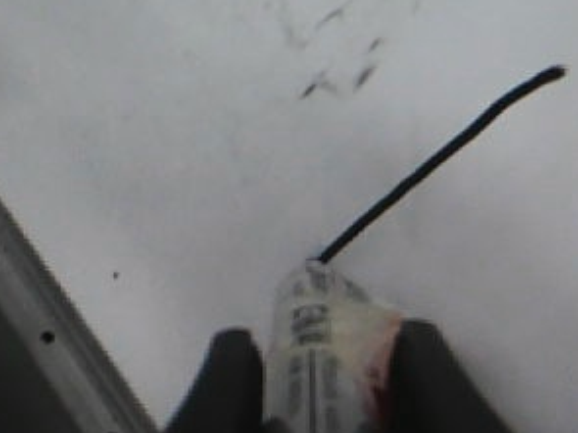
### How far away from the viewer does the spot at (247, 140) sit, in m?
Roughly 0.217 m.

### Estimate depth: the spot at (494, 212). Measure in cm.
Roughly 18.3 cm.

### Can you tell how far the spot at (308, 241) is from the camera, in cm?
Depth: 20.9 cm.

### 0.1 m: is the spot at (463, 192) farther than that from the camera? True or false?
True

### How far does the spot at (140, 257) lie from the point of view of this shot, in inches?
Around 9.4 in.

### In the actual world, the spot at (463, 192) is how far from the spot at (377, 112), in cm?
Approximately 2.5 cm.

